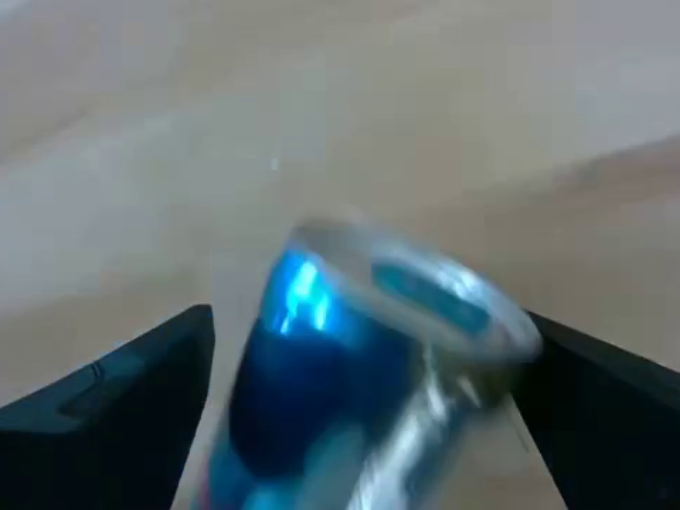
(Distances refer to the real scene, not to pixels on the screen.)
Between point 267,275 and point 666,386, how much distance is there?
0.095m

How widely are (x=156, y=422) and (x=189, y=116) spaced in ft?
0.287

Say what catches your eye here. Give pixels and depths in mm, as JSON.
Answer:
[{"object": "can", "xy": [354, 370], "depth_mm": 84}]

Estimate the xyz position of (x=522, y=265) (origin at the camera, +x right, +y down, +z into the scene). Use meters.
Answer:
(0.045, 0.003, 0.116)

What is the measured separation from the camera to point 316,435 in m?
0.086

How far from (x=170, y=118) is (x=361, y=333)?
0.089m

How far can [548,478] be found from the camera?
12.6 cm

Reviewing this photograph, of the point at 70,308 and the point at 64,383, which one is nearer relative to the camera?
the point at 64,383

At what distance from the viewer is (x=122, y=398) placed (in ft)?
0.213

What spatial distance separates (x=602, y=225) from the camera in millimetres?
110

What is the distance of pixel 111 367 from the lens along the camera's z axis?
0.237 ft

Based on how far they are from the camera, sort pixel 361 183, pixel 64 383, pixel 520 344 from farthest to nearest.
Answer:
pixel 361 183
pixel 520 344
pixel 64 383

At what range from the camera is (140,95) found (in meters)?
0.132

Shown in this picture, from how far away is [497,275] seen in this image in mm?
118

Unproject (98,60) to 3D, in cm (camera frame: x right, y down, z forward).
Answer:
(-7.1, -5.8, 13.3)

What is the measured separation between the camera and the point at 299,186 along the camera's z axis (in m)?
0.126

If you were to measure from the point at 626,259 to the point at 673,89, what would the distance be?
0.038 m

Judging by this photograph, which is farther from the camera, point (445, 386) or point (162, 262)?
point (162, 262)
